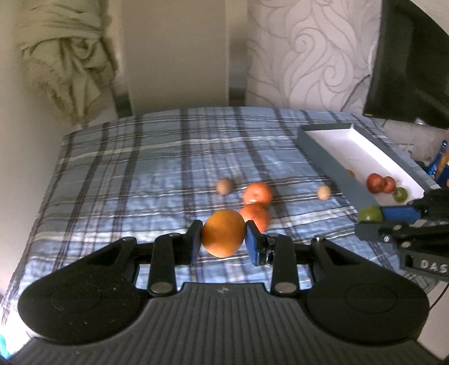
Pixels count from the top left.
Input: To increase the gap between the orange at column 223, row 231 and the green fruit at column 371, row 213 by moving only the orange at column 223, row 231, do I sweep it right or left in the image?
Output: left
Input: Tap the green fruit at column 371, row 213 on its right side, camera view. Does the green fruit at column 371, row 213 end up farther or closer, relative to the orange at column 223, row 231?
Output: closer
